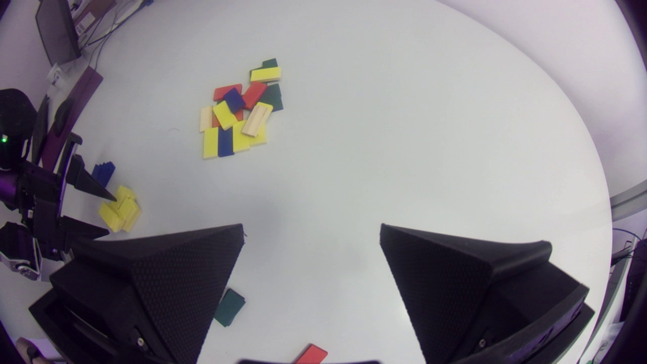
Input: Pick the nearer of the surface at (432, 293) and the surface at (271, 115).
Output: the surface at (432, 293)
Input: Report the depth value at the surface at (412, 206).
Output: about 9.4 inches
Input: Looking at this photo, what's the depth of the surface at (315, 201)?
Output: about 9.7 inches
Input: How much distance separates the camera from the surface at (162, 157)?
Output: about 10.9 inches
Input: What's the camera depth reading for the surface at (325, 336)?
Output: about 7.8 inches
